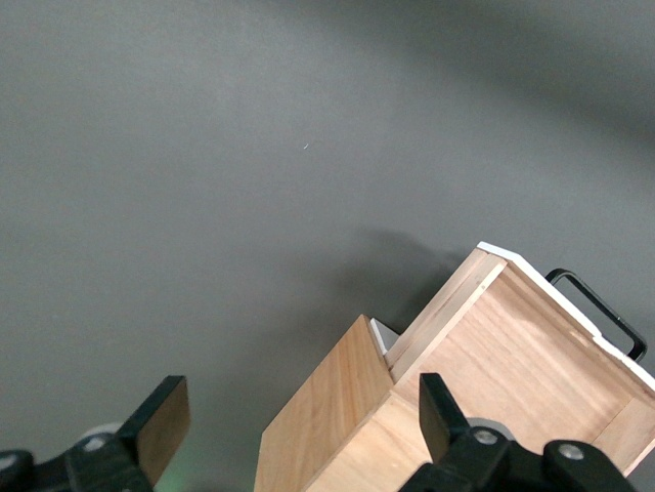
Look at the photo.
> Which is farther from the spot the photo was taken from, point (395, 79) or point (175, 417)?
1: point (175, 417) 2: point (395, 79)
2
